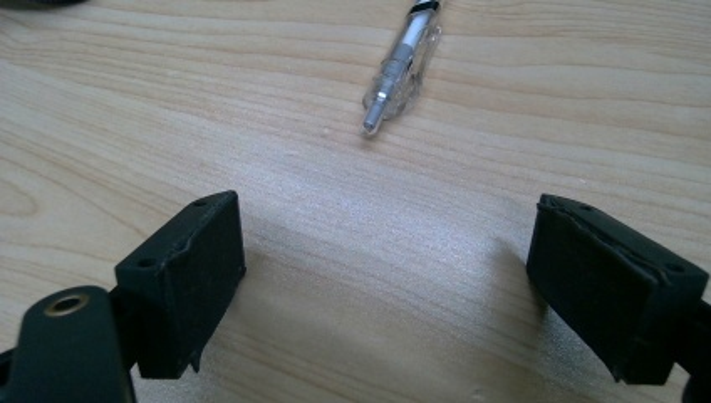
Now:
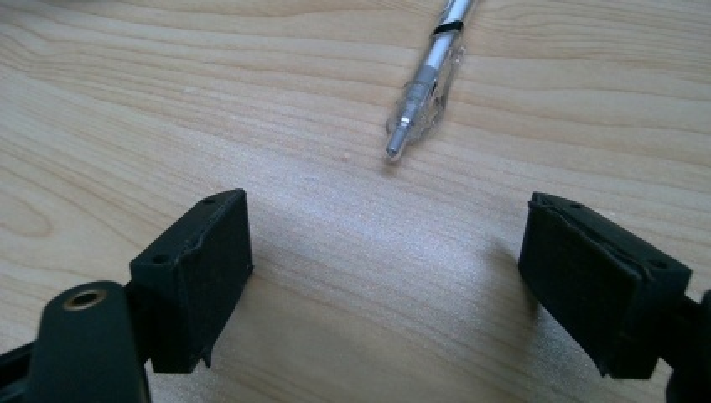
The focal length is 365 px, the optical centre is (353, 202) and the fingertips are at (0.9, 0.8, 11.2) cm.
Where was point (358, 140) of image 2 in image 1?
[336, 117]
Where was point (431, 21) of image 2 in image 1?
[408, 2]
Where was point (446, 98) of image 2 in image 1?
[422, 75]
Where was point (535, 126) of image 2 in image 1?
[509, 100]
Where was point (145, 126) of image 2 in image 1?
[127, 109]
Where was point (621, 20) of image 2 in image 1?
out of view
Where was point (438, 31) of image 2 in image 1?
[413, 10]
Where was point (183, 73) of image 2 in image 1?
[165, 57]
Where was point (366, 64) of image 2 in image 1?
[345, 45]
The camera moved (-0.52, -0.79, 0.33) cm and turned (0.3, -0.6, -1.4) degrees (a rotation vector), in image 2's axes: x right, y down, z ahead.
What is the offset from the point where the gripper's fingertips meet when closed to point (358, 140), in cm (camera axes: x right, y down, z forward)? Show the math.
In image 1: (336, 117)
Lens distortion: small
Corrected for the turn = (336, 117) rotated by (-0.3, 0.6, 1.4) degrees = (342, 119)
Shift in y = 119 - 140 = -21 px
Pixels from centre = 119 - 202 = -83 px
Depth = (focal length * move down - pixels from centre * move ahead) / shift = (365 * (-0.79) - (-83) * 0.33) / (-21) = (-288.35 - (-27.39)) / (-21) = -260.96 / (-21) = 12.4 cm
Right of the camera = (x - centre x) * depth / focal length = (358 - 353) * 12.4 / 365 = 0.2 cm
Down from the camera = (y - centre y) * depth / focal length = (140 - 202) * 12.4 / 365 = -2.1 cm
From the fingertips = (right, down, depth) - fingertips = (0.2, -2.1, 12.4) - (0.9, 0.8, 11.2) = (-0.7, -2.9, 1.2) cm
Between the fingers? no
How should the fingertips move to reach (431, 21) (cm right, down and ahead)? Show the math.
In image 1: (408, 2)
Lens distortion: small
Corrected for the turn = (408, 2) rotated by (-0.3, 0.6, 1.4) degrees = (417, 6)
Shift in y = 6 - 21 = -15 px
Pixels from centre = 6 - 202 = -196 px
Depth = (focal length * move down - pixels from centre * move ahead) / shift = (365 * (-0.79) - (-196) * 0.33) / (-15) = (-288.35 - (-64.68)) / (-15) = -223.67 / (-15) = 14.9 cm
Right of the camera = (x - centre x) * depth / focal length = (431 - 353) * 14.9 / 365 = 3.2 cm
Down from the camera = (y - centre y) * depth / focal length = (21 - 202) * 14.9 / 365 = -7.4 cm
From the fingertips = (right, down, depth) - fingertips = (3.2, -7.4, 14.9) - (0.9, 0.8, 11.2) = (2.3, -8.2, 3.7) cm
Between the fingers? no
